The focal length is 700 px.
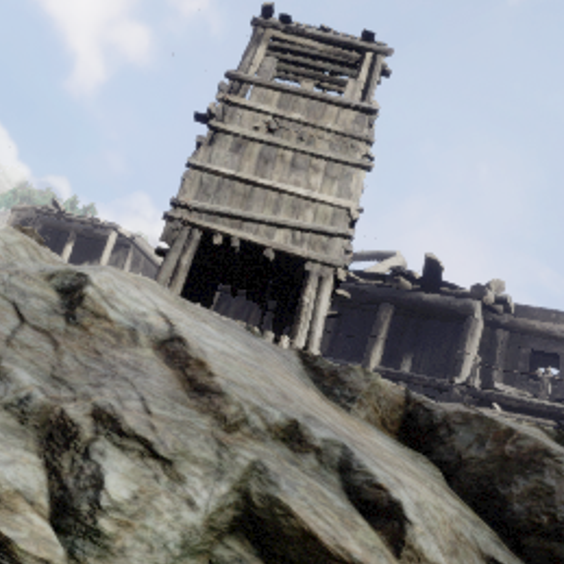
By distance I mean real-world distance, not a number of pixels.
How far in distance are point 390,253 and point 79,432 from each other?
24.3 meters

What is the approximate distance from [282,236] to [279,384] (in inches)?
316

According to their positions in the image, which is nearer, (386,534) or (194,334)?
(386,534)

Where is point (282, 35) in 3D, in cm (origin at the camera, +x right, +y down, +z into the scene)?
(-9, -596, 1691)

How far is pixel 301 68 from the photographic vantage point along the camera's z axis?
61.7ft

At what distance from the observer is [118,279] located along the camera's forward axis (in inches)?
272

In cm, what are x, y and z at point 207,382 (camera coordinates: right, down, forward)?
(-67, 85, 600)

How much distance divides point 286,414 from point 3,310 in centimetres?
261

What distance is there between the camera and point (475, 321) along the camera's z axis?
19467 mm

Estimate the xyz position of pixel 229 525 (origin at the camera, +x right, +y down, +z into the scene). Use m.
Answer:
(-0.44, 1.83, 5.43)

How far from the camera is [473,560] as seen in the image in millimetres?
6811

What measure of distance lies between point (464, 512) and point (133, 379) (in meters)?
3.59

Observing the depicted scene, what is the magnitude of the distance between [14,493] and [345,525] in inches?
97.6

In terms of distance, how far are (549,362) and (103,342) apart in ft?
63.6

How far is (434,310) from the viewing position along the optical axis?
20.0 m

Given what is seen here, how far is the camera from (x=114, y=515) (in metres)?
4.68

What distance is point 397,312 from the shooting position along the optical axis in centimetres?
2273

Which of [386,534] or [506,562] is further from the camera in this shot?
[506,562]

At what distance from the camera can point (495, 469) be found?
789cm

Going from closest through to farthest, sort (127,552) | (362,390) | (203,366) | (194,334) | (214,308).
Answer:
(127,552)
(203,366)
(194,334)
(362,390)
(214,308)

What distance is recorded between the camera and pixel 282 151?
1538cm

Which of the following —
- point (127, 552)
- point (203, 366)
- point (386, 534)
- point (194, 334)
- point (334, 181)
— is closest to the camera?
point (127, 552)

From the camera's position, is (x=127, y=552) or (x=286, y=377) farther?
(x=286, y=377)
